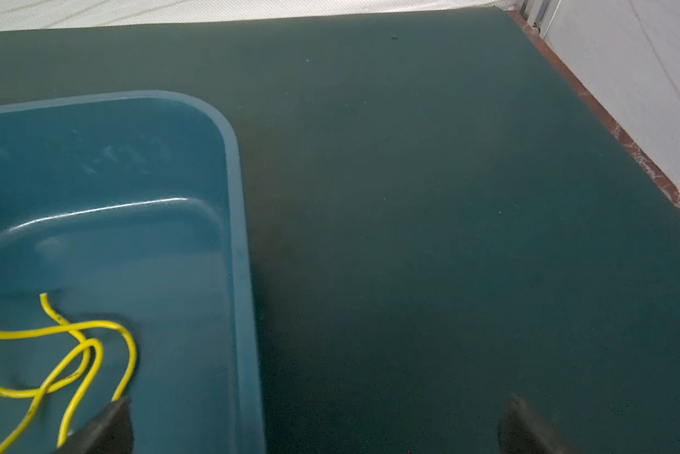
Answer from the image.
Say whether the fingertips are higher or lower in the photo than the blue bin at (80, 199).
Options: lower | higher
lower

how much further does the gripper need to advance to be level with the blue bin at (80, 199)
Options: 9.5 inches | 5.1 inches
5.1 inches

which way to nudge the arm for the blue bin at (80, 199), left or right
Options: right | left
left

